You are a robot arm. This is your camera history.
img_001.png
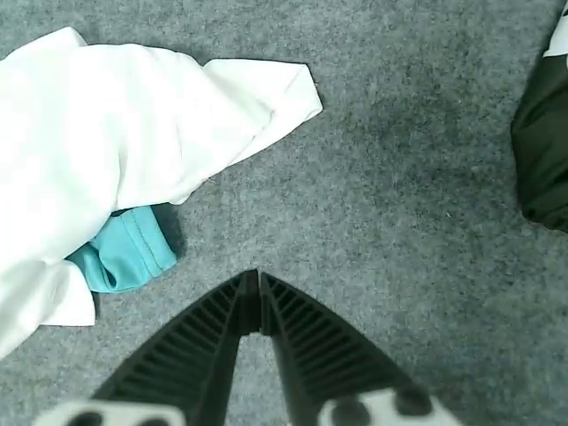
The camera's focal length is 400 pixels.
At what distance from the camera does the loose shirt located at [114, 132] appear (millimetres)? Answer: Maybe 222 mm.
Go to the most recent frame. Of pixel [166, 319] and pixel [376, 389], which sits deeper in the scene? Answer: Pixel [166, 319] is the farther one.
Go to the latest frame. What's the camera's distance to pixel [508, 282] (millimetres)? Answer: Estimated at 243 mm.
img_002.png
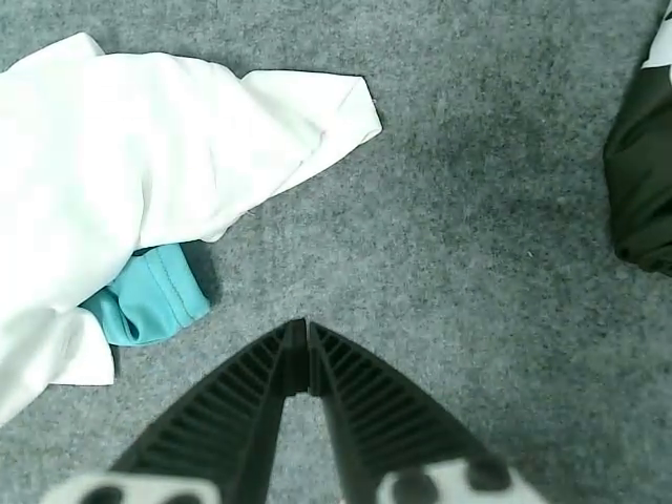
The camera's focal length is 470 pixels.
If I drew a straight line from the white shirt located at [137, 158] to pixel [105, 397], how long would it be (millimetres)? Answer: That's roughly 136 mm.
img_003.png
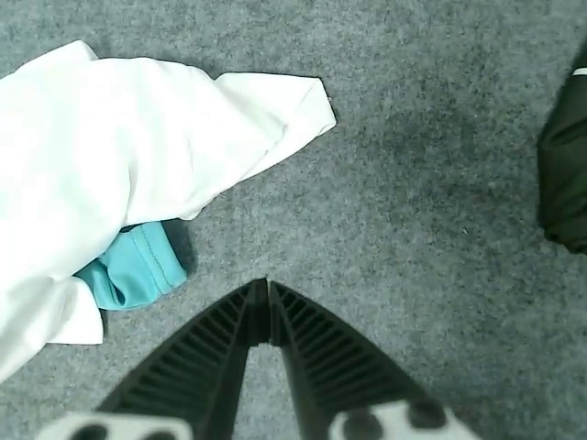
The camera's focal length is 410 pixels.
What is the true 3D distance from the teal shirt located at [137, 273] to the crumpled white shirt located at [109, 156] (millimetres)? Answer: ~69 mm
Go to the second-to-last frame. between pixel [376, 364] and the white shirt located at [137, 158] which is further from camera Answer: The farther one is the white shirt located at [137, 158].
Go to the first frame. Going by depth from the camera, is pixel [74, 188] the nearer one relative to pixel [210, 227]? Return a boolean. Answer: true
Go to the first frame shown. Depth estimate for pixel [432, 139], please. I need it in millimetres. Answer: Close to 242 mm.
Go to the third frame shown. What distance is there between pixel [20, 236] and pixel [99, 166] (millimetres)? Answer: approx 52 mm
